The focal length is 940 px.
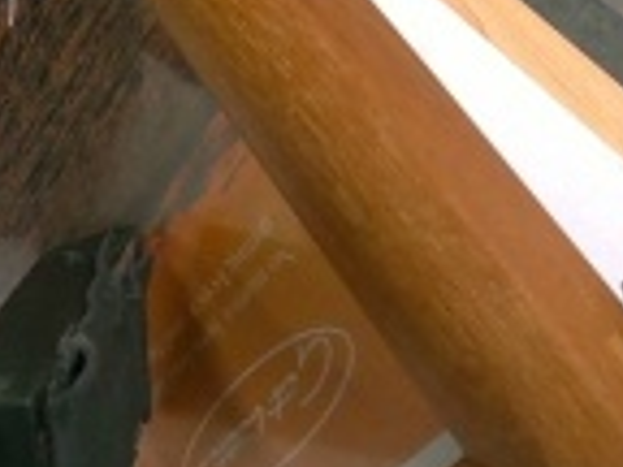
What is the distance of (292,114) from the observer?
8.3cm

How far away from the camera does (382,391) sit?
8.0 cm

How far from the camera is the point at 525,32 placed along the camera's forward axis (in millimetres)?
396

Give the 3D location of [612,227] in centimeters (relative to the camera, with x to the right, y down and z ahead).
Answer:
(10.3, -0.2, 32.2)

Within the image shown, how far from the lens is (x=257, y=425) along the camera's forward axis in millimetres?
98

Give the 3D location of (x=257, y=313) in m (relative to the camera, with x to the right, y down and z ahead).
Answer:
(-0.005, 0.008, 0.088)

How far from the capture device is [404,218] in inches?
3.34

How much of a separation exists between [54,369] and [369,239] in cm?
2.8

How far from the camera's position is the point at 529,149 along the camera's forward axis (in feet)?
1.089

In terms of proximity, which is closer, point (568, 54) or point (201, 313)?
point (201, 313)

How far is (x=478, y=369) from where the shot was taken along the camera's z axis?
0.086 meters

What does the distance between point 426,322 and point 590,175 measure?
0.265 meters

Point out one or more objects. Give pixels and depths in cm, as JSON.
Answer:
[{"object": "wooden rail", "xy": [352, 162], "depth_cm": 8.8}]

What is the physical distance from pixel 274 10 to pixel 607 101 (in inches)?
12.83

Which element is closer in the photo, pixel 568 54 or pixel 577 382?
pixel 577 382

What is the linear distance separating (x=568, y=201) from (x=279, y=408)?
0.239 m

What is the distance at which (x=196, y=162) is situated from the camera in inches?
3.62
